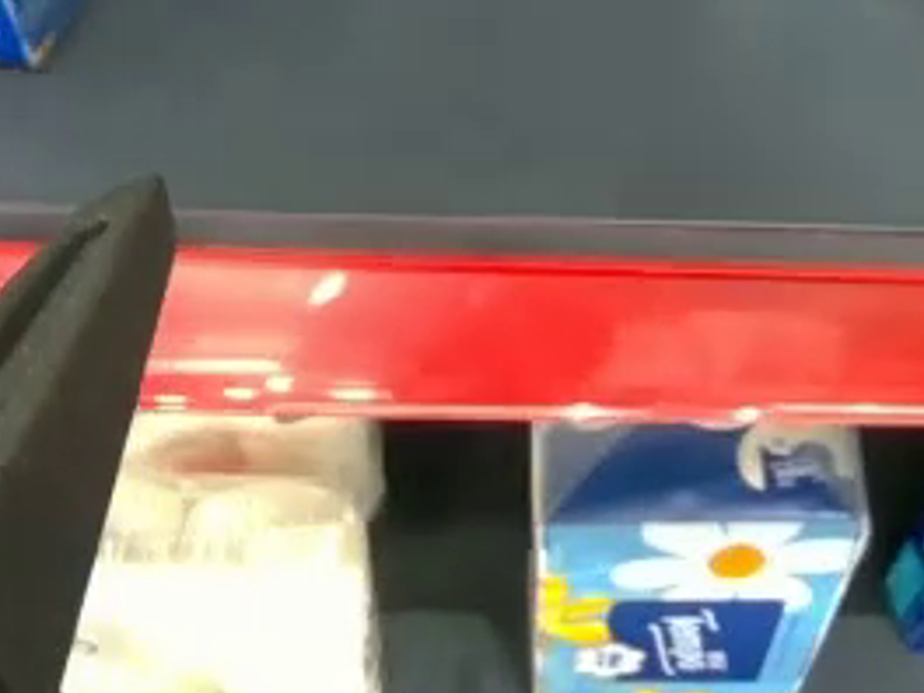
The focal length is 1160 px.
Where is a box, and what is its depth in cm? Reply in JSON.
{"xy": [701, 523], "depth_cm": 47.1}
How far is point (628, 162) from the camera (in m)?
0.291
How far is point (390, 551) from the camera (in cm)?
67.4
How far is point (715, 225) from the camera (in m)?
0.278
